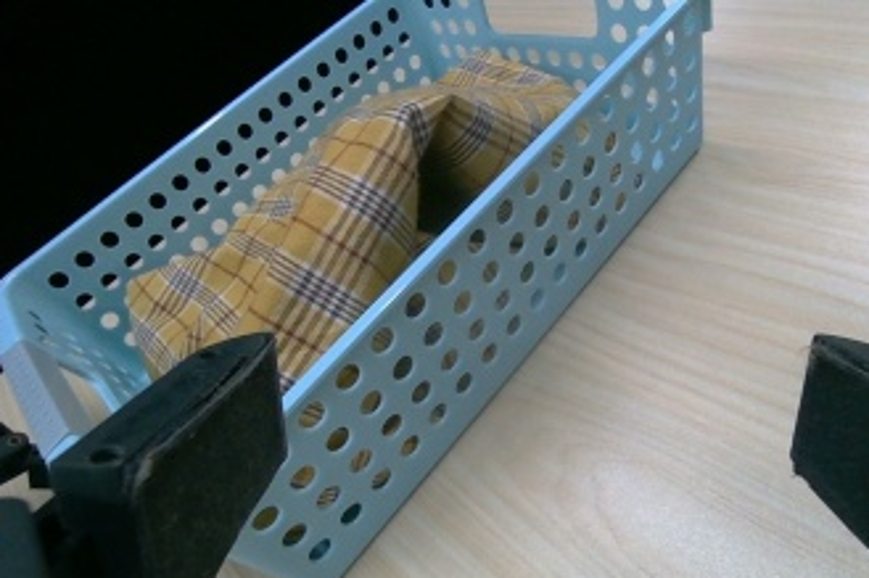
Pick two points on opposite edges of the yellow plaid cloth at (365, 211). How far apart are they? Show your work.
True span ≈ 23.7 cm
Opposite edges: (156, 375), (541, 75)
Span in pixels = sqrt((541 - 156)^2 + (375 - 75)^2) = 488 px
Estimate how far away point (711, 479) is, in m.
0.186
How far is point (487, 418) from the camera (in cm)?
22.8
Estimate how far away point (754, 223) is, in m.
0.246
